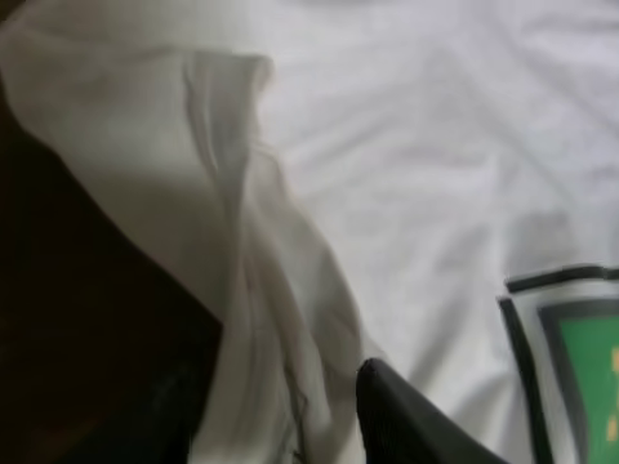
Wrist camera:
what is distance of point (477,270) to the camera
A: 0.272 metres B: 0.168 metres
B
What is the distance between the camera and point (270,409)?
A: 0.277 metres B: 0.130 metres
B
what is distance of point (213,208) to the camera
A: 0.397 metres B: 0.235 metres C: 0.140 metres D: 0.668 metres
C
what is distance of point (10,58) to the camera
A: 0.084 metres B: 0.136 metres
B
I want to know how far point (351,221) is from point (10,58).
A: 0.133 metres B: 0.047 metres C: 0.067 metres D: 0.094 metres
A
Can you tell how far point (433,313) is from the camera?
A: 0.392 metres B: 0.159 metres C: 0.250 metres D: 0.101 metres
B
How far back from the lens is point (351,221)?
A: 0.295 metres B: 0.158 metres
B
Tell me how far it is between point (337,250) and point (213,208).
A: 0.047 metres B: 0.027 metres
A
